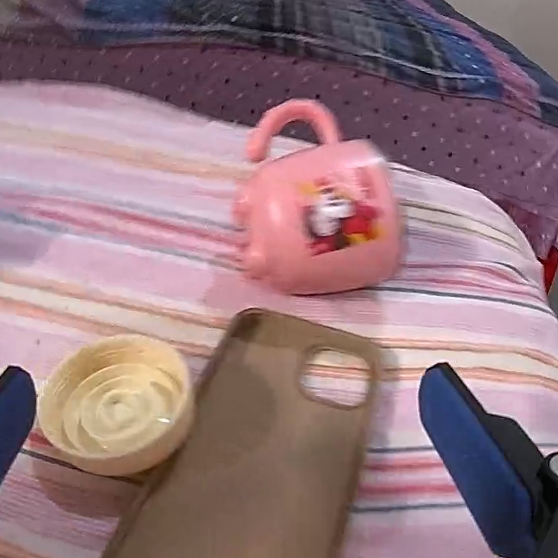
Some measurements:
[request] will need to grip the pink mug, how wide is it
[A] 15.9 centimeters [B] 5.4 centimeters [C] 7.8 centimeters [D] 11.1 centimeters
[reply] [C]
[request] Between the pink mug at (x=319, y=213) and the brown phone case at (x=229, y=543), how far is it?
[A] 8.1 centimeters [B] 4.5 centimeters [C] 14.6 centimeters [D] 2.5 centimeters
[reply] [C]
